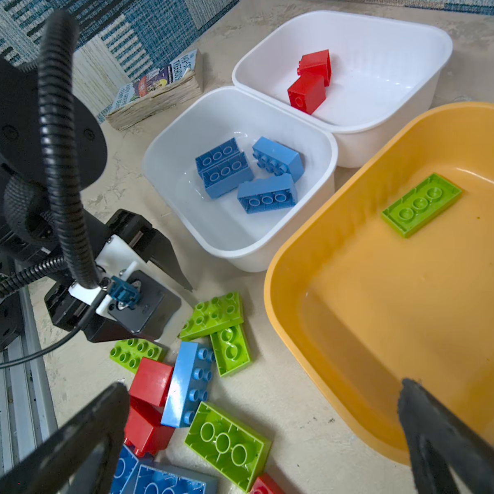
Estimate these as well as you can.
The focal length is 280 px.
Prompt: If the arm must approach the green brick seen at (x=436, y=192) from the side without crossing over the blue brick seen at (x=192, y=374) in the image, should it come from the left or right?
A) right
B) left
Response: A) right

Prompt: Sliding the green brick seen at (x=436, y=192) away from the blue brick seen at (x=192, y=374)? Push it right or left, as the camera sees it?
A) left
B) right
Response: B) right

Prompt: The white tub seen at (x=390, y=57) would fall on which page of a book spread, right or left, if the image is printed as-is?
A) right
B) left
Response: A) right

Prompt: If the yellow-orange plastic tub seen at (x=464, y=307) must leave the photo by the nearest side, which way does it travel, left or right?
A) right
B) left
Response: A) right

